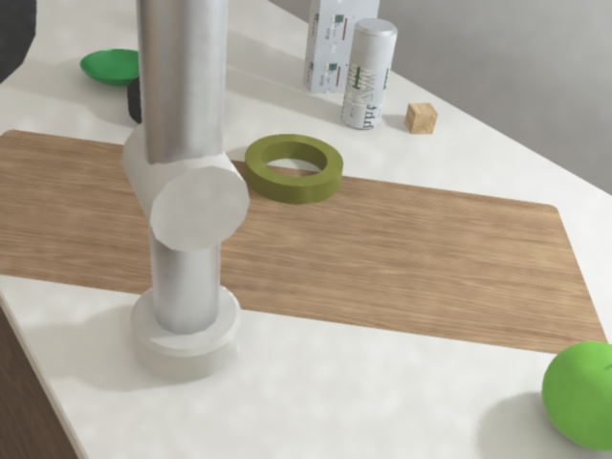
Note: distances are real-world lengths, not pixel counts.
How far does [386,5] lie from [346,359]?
0.849 meters

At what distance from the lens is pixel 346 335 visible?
1.776ft

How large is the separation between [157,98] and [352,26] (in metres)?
0.560

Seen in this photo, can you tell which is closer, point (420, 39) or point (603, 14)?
point (603, 14)

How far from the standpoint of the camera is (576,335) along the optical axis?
56.9 cm

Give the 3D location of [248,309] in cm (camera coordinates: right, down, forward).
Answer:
(-5.1, 7.0, 55.3)

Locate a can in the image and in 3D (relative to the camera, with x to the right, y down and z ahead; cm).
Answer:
[368,73], at (7.8, -19.4, 78.3)

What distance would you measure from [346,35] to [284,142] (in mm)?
221

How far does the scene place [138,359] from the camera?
0.492 meters

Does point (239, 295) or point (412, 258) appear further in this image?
point (412, 258)

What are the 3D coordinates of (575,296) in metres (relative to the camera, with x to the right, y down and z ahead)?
(0.261, 0.065, 0.611)

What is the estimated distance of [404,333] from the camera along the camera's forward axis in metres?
0.550

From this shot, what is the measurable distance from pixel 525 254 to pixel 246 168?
0.313m

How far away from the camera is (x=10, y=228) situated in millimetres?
607

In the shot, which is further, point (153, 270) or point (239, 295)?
point (239, 295)

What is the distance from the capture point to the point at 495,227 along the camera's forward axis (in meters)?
0.690

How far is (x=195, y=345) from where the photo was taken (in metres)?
0.470

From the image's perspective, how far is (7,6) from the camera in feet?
1.248
